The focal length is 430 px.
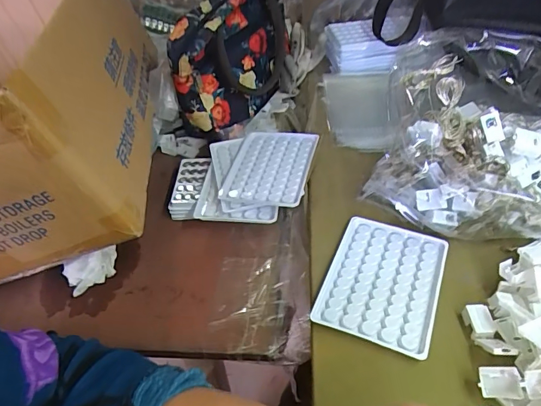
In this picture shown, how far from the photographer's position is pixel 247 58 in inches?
23.11

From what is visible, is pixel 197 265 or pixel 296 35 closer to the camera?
pixel 197 265

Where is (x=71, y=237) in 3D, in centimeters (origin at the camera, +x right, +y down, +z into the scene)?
(-18.1, 3.1, 38.7)

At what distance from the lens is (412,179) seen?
41.0 centimetres

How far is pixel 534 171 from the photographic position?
1.231 ft

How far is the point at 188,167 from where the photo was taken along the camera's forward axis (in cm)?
55.0

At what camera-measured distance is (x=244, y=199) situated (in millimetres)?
477

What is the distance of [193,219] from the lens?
487 mm

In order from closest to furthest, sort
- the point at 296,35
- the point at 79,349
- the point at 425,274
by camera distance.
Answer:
the point at 79,349 < the point at 425,274 < the point at 296,35

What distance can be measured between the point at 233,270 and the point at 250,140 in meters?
0.181

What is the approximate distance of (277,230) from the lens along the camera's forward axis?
48.3 cm

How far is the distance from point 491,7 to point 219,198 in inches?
16.47

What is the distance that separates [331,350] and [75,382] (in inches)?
7.66

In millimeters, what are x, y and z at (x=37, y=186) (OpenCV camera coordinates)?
(-186, -13, 340)

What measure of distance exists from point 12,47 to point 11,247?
0.404 meters

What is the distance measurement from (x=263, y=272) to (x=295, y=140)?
177 millimetres

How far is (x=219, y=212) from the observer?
0.476m

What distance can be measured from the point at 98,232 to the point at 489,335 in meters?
0.339

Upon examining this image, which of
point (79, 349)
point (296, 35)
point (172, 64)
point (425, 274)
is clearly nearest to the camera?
point (79, 349)

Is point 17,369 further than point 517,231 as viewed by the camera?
No

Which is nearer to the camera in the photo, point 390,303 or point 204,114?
point 390,303

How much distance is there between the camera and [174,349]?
395mm

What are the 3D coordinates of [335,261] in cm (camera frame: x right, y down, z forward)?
(6.1, 5.5, 39.7)
